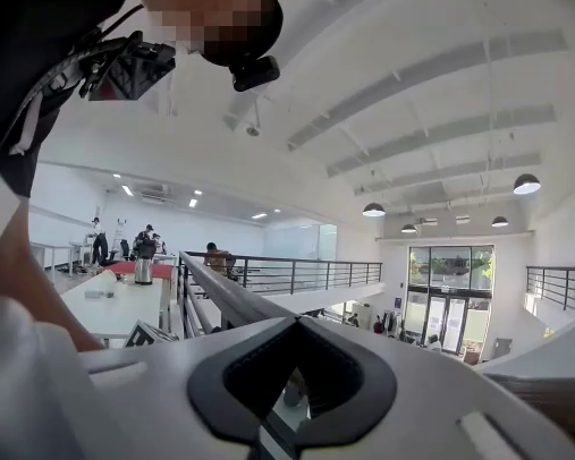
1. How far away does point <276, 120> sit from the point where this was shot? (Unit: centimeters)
approximately 276.7 cm
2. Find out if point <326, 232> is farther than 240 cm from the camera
yes
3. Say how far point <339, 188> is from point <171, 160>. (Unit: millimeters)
approximately 3858 mm
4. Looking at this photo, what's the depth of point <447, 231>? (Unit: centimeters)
approximately 415.3 cm
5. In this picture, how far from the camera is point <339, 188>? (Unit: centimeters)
approximately 450.9 cm
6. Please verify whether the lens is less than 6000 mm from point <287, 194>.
yes
